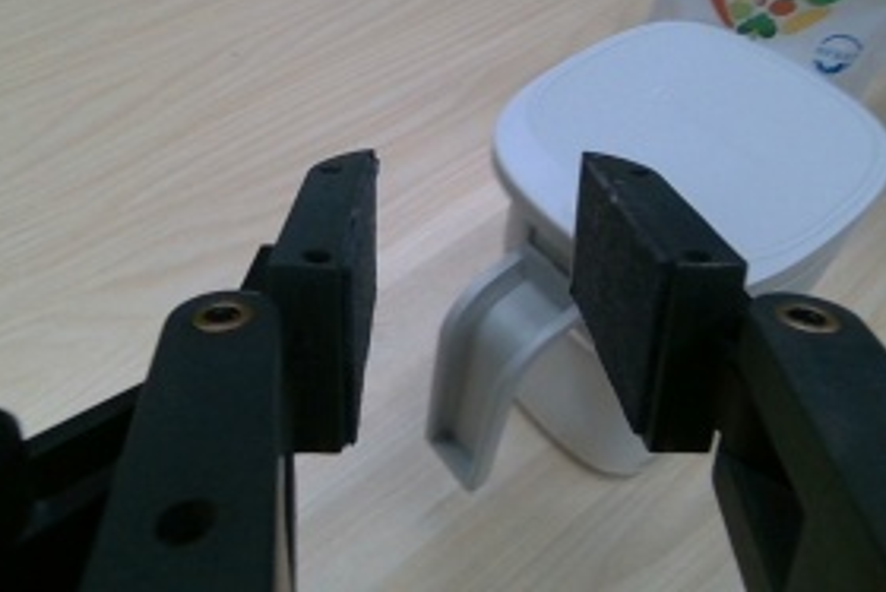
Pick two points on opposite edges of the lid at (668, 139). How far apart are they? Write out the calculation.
True span ≈ 8.3 cm
Endpoints: (510, 102), (879, 190)
Span in the image = √((879 − 510)² + (190 − 102)²) = 379 px
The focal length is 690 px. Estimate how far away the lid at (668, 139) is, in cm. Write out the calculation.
Depth = focal length × true span ÷ span in the image = 690 × 8.3 ÷ 379 = 15.1 cm
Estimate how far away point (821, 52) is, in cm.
29.8
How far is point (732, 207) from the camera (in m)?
0.14
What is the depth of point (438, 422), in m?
0.19
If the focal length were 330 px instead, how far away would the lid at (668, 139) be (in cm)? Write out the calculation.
Depth = focal length × true span ÷ span in the image = 330 × 8.3 ÷ 379 = 7.2 cm
